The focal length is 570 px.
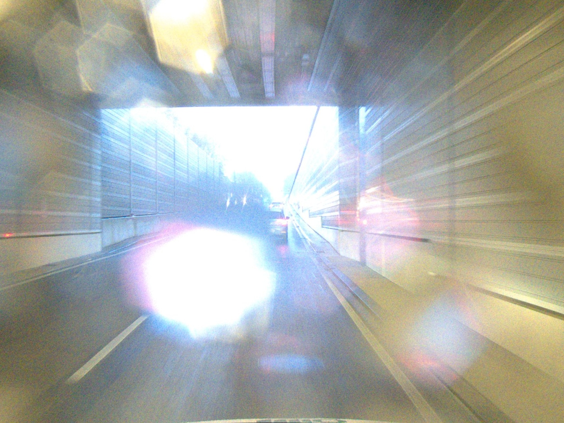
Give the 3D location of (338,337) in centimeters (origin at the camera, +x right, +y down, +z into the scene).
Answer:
(69, 146, 693)

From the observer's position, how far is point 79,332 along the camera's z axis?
6967 mm

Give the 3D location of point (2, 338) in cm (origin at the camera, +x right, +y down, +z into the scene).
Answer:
(-321, 139, 648)

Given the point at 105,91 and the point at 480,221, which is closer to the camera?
the point at 480,221

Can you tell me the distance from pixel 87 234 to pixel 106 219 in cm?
263

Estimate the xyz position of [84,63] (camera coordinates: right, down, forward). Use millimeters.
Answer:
(-4932, -3510, 14096)

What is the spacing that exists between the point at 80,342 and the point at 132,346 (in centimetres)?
59

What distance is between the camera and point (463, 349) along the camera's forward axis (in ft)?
20.9

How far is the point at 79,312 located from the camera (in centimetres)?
824

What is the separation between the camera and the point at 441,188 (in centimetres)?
876

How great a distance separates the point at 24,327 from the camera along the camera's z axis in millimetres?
7113

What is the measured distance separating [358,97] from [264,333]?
11.1m

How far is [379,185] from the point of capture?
13.7 m

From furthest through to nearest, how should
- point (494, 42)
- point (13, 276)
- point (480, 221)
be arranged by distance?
point (13, 276), point (480, 221), point (494, 42)

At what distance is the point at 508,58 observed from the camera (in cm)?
629

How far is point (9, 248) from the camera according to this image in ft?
41.1

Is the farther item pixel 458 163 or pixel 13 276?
pixel 13 276

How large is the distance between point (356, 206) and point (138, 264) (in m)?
6.57

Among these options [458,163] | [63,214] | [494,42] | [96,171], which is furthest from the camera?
[96,171]

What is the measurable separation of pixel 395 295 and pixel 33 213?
29.2 feet

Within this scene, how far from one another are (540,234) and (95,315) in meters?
5.75

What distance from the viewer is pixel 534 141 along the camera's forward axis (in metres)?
5.67
